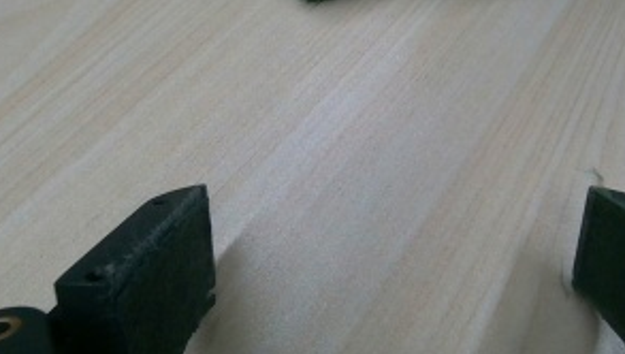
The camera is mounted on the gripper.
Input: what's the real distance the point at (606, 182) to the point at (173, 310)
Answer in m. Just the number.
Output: 0.103
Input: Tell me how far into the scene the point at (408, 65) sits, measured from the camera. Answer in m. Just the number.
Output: 0.131
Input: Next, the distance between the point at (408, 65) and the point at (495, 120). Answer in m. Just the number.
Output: 0.029
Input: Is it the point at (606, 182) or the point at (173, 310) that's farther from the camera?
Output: point at (606, 182)
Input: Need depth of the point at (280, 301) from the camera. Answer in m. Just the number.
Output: 0.102
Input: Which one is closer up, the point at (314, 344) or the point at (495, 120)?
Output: point at (314, 344)
